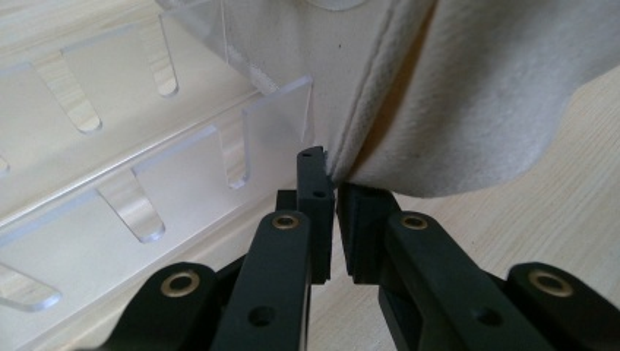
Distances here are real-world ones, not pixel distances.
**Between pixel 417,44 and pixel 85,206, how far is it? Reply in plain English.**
They're about 9.4 centimeters apart.

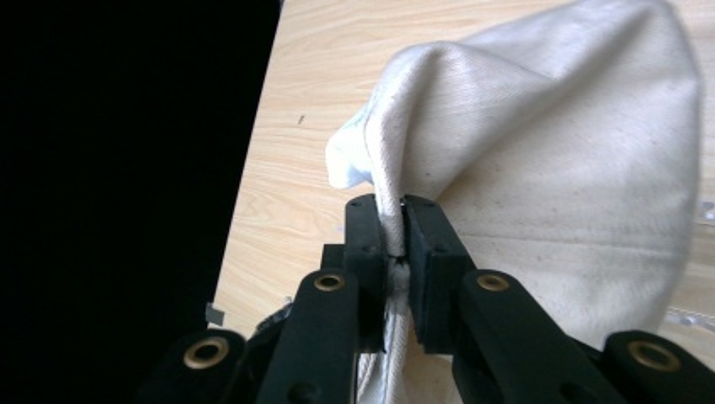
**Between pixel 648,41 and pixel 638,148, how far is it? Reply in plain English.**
They're about 4.8 centimeters apart.

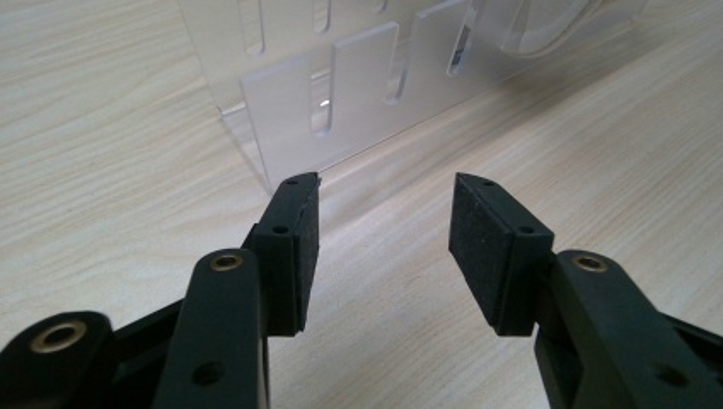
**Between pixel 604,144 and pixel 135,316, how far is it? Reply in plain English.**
They're about 24.1 centimeters apart.

